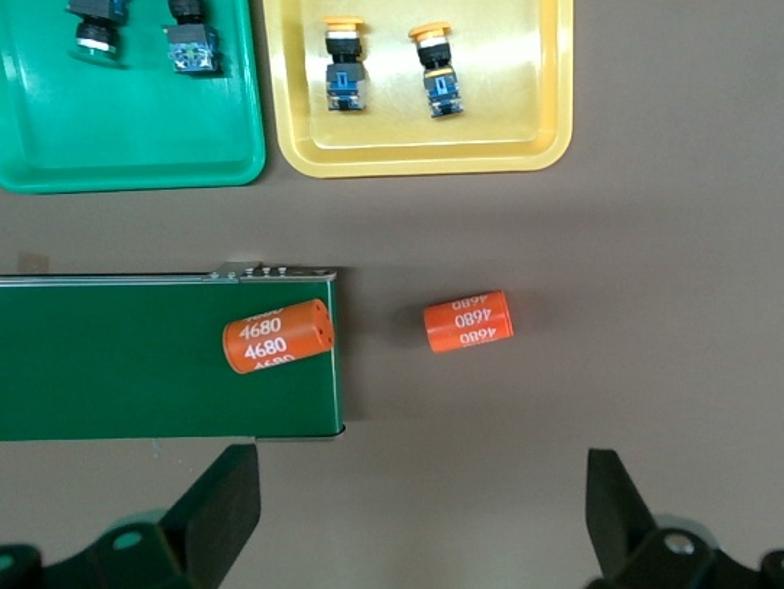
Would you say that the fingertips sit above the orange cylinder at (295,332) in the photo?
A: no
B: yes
A

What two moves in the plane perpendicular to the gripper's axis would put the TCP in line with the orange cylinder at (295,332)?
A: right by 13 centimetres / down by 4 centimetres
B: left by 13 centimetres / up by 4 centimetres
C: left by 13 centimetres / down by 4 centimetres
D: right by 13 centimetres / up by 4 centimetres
C

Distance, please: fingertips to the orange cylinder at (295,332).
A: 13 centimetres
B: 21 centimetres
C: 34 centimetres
C

